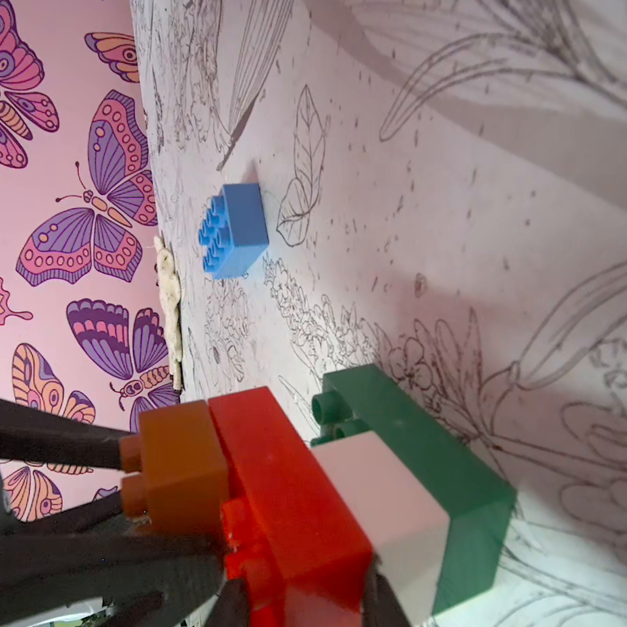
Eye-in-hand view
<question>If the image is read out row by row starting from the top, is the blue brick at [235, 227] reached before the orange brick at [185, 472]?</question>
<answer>Yes.</answer>
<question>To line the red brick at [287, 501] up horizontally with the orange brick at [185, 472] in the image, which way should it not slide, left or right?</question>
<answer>Right.</answer>
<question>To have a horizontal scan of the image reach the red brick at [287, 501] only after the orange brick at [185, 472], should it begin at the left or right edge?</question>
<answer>Left.</answer>
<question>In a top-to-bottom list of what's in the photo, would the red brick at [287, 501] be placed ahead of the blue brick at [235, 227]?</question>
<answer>No.</answer>
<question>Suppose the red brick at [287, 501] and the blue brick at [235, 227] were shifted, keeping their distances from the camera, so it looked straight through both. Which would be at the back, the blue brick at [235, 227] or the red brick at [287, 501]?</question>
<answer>The blue brick.</answer>
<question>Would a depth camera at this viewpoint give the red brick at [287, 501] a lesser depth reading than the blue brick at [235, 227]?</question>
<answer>Yes.</answer>
